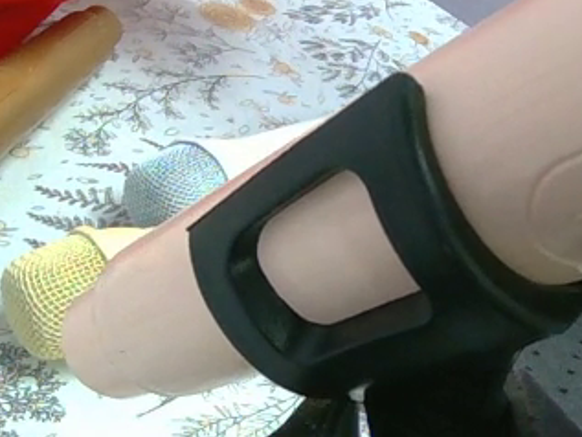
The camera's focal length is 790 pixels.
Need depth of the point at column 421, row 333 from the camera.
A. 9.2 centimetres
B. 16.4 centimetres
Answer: A
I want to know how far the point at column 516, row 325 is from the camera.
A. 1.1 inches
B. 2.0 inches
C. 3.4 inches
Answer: C
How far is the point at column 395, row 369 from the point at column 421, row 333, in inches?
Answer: 0.4 inches.
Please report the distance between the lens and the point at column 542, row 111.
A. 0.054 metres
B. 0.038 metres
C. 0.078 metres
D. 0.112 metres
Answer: C
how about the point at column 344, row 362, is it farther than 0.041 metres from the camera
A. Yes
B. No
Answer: A
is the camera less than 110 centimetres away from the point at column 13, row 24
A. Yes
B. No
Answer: A
